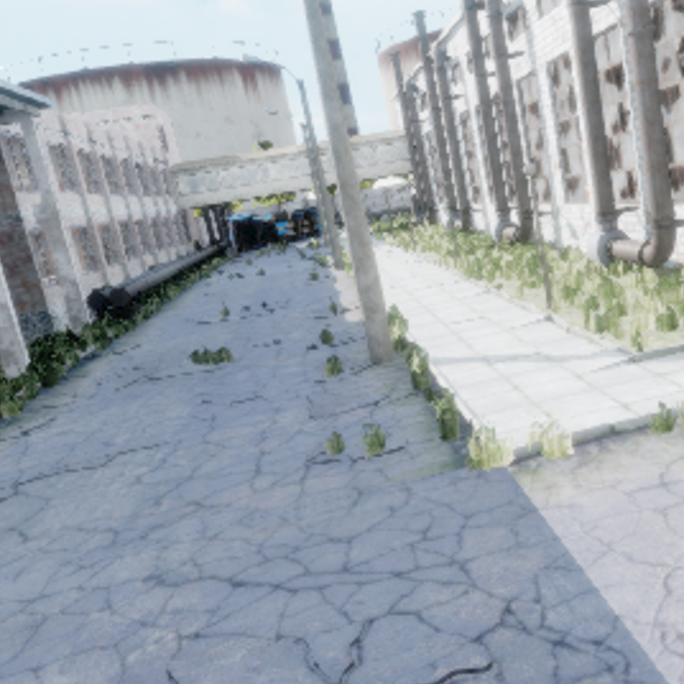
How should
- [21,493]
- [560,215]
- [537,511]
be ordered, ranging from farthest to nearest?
[560,215], [21,493], [537,511]

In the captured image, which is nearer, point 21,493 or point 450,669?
point 450,669

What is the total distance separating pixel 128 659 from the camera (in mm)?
7235

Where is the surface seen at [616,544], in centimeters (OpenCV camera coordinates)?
(248, 183, 696)

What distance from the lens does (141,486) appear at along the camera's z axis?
12.1 meters

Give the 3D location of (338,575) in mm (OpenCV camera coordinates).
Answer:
(26, 2196, 7786)

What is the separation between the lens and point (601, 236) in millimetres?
23053

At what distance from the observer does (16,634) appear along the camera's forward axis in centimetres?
829

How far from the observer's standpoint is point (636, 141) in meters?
22.3

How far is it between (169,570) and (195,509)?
5.70ft

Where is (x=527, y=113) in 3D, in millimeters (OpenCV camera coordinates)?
(7983, -9668, 33895)

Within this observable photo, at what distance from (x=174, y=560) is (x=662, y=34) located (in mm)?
19299

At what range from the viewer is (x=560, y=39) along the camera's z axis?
89.2ft

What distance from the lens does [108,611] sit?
27.2 ft

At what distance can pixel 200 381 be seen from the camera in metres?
19.0

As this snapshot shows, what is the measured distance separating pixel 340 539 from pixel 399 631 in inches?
84.9

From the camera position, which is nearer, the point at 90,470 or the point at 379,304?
the point at 90,470

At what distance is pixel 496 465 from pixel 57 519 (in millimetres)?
5774

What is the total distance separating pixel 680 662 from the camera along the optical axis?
16.9ft

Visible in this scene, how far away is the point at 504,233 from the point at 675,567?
30.7 meters

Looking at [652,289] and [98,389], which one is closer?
[652,289]

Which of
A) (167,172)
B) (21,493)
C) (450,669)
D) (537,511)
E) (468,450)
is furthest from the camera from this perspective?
(167,172)

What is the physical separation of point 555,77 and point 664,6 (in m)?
9.40
